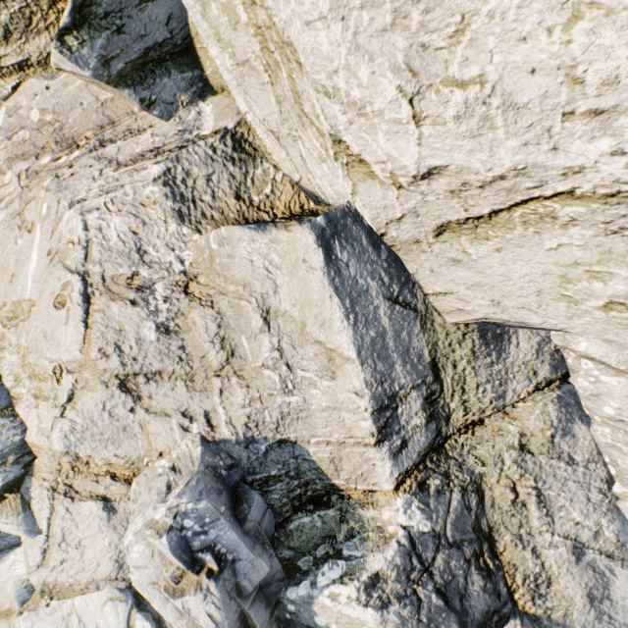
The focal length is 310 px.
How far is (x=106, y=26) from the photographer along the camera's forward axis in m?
5.17

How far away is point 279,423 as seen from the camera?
6.46m

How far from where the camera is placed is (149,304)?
20.7ft

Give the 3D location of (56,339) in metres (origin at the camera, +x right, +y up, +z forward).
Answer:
(-5.39, -0.52, 6.57)

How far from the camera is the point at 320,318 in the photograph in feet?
18.2

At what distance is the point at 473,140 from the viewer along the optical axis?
371cm

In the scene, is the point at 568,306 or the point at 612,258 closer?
the point at 612,258

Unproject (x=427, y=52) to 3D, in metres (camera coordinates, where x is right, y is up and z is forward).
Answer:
(1.22, 2.82, 3.38)

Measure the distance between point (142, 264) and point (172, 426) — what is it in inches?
132

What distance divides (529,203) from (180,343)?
248 inches

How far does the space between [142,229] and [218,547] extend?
6.06 metres

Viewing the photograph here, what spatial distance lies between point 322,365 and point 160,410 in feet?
11.6

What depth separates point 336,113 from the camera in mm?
4207

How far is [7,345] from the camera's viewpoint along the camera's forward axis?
733 cm

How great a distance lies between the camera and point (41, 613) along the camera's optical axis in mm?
7219

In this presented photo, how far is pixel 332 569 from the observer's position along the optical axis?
6.39m

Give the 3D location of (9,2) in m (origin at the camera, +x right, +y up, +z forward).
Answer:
(-5.73, 5.86, 5.90)

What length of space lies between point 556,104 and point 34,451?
35.6 ft

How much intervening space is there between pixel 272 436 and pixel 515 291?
17.2 ft

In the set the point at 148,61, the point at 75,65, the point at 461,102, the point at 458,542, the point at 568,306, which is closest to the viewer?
the point at 461,102

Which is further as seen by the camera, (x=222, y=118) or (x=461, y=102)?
(x=222, y=118)

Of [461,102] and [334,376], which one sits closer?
[461,102]

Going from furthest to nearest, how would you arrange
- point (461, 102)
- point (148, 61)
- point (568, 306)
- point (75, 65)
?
point (148, 61)
point (75, 65)
point (568, 306)
point (461, 102)
